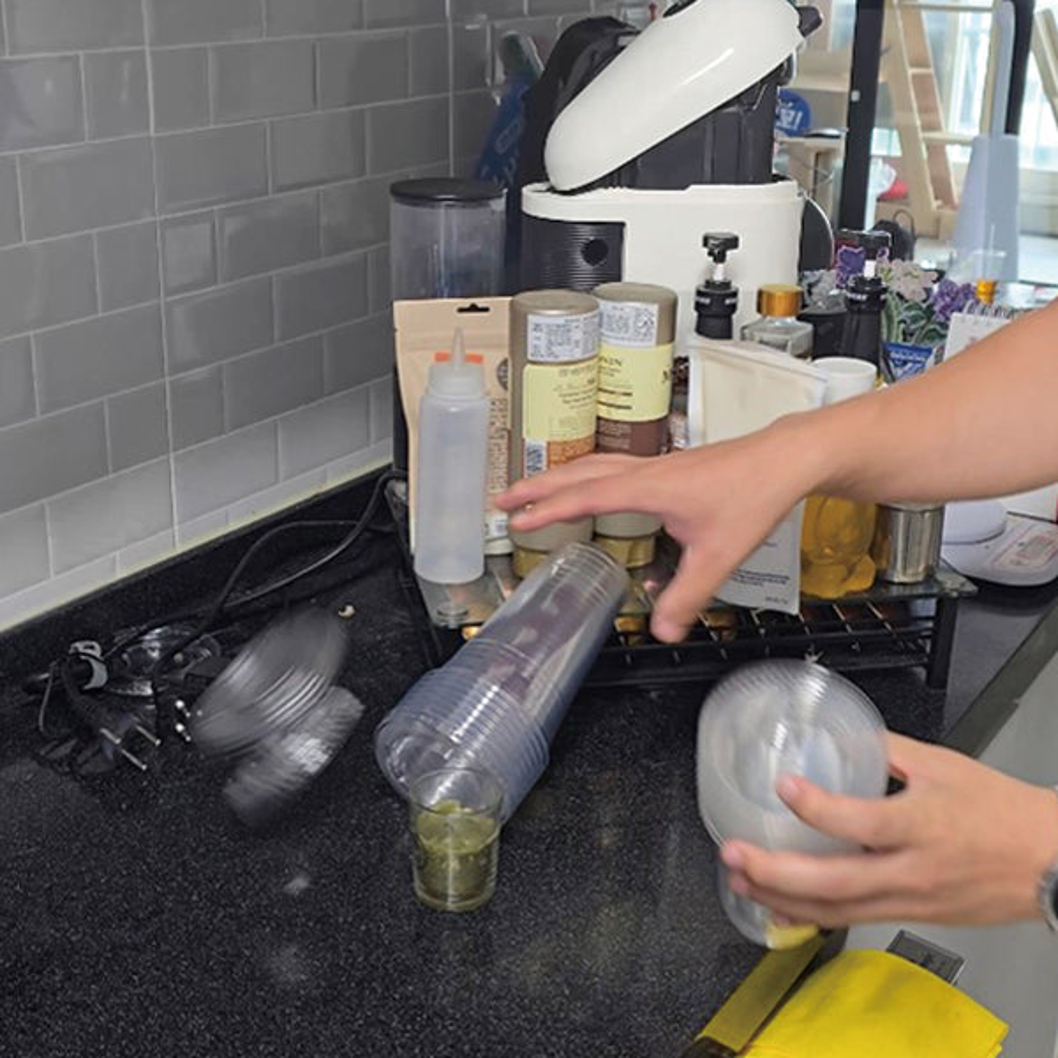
<question>Tell me whether the flower arrangement at pixel (919, 304) is closer to the camera than the small bottle at pixel (452, 471).</question>
<answer>No</answer>
<question>Between the plastic lid at pixel (445, 191) and the flower arrangement at pixel (919, 304), what's the distance, in metres? Just the number.</question>
<answer>0.47</answer>
<question>What is the Euclidean distance between point (598, 819) and the small bottle at pixel (452, 471), in metres? Just the number.</question>
<answer>0.31</answer>
